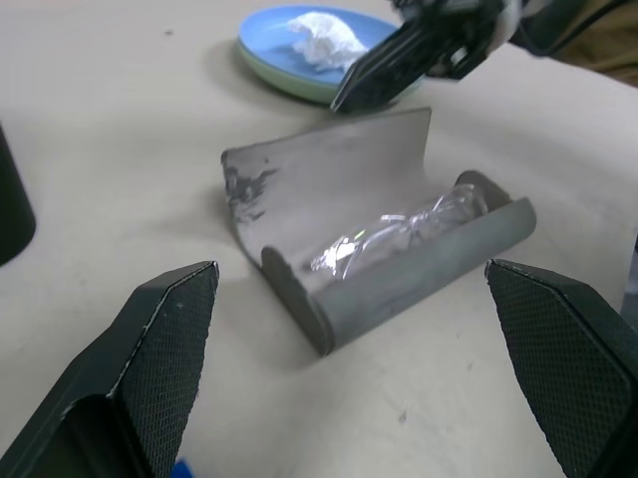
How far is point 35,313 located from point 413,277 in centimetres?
16.2

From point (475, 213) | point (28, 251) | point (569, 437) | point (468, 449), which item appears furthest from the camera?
point (475, 213)

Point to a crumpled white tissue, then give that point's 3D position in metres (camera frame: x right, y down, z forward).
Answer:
(324, 34), at (0.006, -0.186, 0.349)

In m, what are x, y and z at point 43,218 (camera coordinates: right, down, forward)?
(-0.139, -0.011, 0.195)

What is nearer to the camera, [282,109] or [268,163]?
[268,163]

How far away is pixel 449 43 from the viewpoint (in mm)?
249

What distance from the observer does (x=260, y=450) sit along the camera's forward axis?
0.135m

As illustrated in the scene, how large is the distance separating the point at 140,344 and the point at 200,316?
0.093ft

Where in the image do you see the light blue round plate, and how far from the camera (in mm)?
(270,42), 396 mm

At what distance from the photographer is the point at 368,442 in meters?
0.143

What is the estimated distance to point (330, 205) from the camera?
230 millimetres

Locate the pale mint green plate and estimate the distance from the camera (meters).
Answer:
[300,89], 0.317 meters

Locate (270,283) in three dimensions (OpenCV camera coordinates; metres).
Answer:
(-0.023, 0.020, 0.186)

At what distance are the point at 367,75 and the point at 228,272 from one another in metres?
0.159

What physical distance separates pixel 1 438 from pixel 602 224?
34.2 cm

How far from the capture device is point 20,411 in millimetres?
130

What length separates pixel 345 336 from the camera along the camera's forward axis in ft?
0.520

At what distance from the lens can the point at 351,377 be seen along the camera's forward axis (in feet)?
0.528

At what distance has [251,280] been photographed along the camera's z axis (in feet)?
0.617

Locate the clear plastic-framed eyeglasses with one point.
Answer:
[399,232]

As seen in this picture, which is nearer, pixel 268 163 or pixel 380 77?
pixel 268 163
